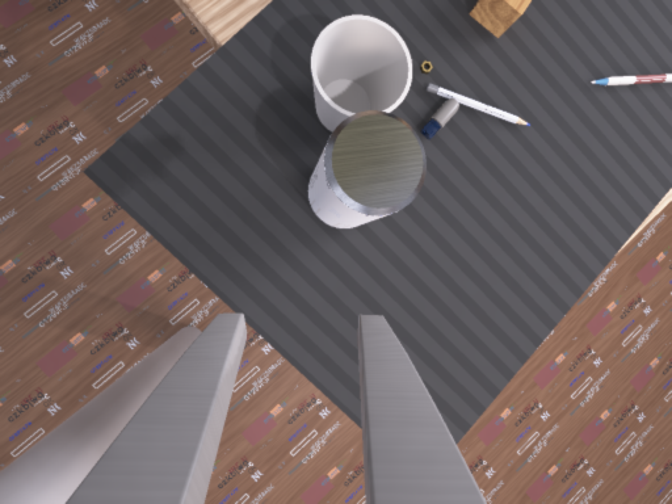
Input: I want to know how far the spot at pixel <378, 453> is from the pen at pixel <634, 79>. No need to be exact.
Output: 0.49 m.
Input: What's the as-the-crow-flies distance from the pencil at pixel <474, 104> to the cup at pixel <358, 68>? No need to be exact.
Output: 0.12 m.
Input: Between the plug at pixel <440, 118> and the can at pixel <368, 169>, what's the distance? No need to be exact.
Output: 0.16 m.
